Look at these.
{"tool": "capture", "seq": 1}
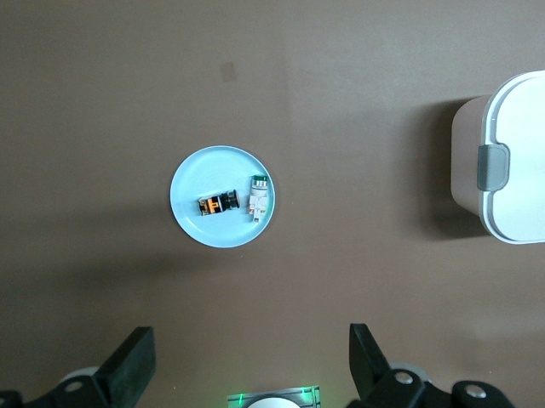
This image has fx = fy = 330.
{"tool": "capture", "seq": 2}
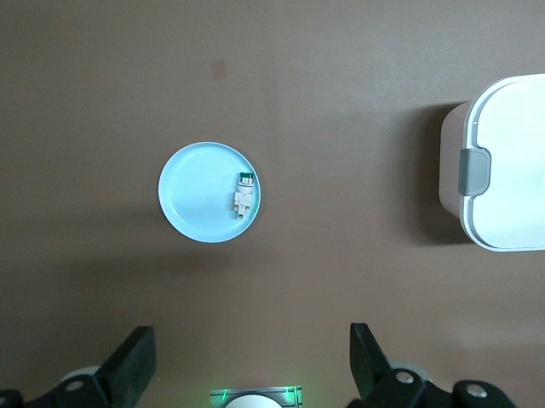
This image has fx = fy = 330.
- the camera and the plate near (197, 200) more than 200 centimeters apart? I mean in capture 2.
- No
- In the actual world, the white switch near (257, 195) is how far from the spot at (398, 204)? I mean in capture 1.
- 26.3 centimeters
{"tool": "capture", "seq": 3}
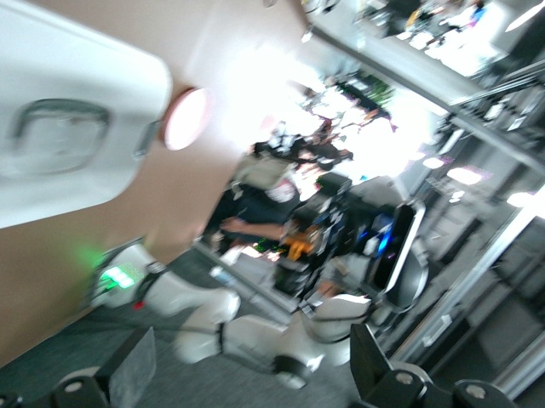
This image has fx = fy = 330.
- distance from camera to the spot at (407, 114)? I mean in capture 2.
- 57.3 centimeters
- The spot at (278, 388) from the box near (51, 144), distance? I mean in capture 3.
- 126.3 centimeters
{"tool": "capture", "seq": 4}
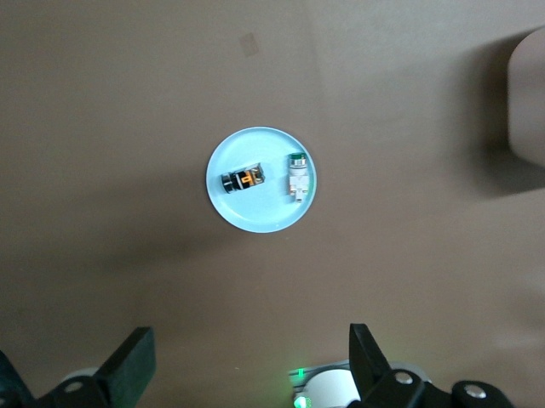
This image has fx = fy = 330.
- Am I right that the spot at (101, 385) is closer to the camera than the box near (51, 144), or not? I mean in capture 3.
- Yes
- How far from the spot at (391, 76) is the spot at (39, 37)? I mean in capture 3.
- 140.9 centimeters
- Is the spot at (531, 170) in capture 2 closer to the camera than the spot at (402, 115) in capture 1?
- Yes
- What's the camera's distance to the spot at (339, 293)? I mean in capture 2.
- 65.0 centimeters
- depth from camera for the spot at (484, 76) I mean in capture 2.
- 55.6 centimeters
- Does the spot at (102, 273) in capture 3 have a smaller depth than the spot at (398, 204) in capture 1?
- No
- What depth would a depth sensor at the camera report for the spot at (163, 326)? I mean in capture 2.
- 67.5 centimeters
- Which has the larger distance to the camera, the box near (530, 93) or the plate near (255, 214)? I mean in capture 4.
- The plate
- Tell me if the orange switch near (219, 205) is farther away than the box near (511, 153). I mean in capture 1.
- Yes
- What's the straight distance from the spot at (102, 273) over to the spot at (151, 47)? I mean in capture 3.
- 68.4 centimeters
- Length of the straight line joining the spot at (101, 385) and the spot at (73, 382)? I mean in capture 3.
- 0.9 centimeters
